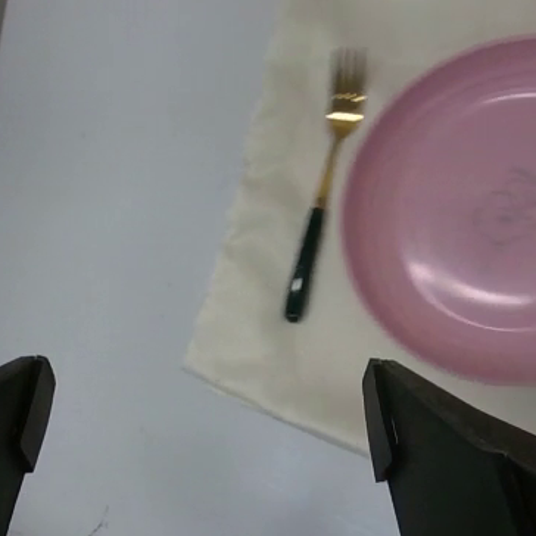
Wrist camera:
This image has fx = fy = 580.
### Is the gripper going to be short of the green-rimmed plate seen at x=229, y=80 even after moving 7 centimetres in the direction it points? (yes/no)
Green-rimmed plate not visible

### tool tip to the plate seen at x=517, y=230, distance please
26.7 centimetres

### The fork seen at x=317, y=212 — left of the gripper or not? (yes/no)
No

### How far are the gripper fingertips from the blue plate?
Not found

